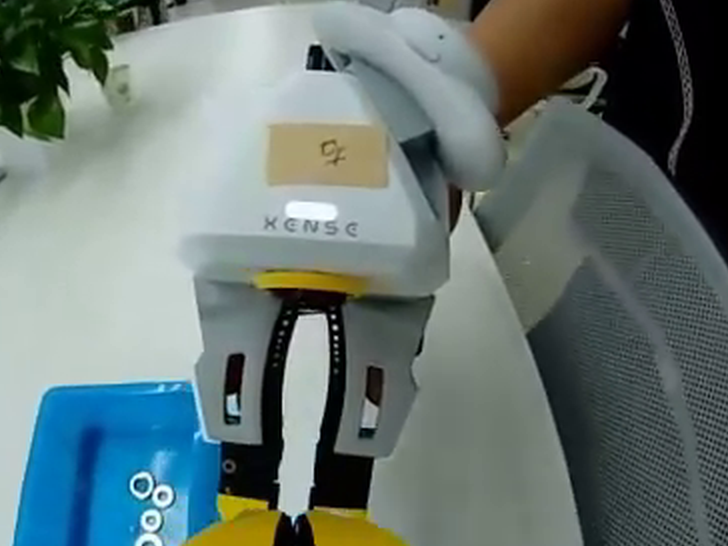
Prompt: The surface at 591,167 — depth, in cm?
Response: 33.2 centimeters, roughly.

Prompt: Tell me the distance from the viewpoint to the surface at 385,211. Measure in cm.
Response: Looks like 8.3 centimeters.

Prompt: depth from camera for the surface at 523,187
Measure in cm.
Response: I'd say 40.0 centimeters.

Prompt: Depth to the surface at 333,93, please. Measure in cm.
Response: Depth: 8.9 centimeters.

